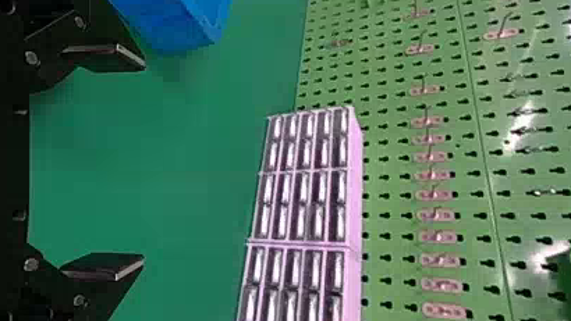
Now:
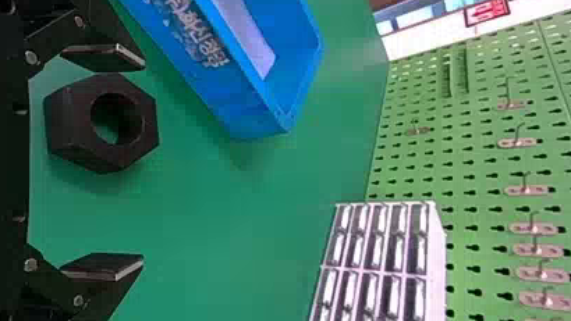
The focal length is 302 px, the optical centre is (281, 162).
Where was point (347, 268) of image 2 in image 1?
[283, 173]
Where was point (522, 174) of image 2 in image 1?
[422, 77]
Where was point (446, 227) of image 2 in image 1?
[363, 128]
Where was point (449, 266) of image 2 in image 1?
[365, 159]
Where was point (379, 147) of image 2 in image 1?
[304, 61]
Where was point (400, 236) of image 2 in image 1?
[325, 138]
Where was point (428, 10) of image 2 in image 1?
out of view
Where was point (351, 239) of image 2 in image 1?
[284, 146]
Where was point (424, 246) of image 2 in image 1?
[345, 143]
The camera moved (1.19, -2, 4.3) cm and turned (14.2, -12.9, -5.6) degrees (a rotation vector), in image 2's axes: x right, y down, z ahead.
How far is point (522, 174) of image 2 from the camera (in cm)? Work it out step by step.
In image 1: (422, 77)
Lens distortion: small
Corrected for the turn = (422, 77) rotated by (-14.2, 12.9, 5.6) degrees = (514, 167)
Disparity in x = 514 - 522 = -8 px, too small to triangulate
Depth ≈ 72.7 cm
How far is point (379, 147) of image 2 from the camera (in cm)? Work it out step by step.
In image 1: (304, 61)
Lens distortion: small
Corrected for the turn = (304, 61) rotated by (-14.2, 12.9, 5.6) degrees = (378, 143)
Disparity in y = 143 - 147 = -4 px, too small to triangulate
Depth ≈ 102.6 cm
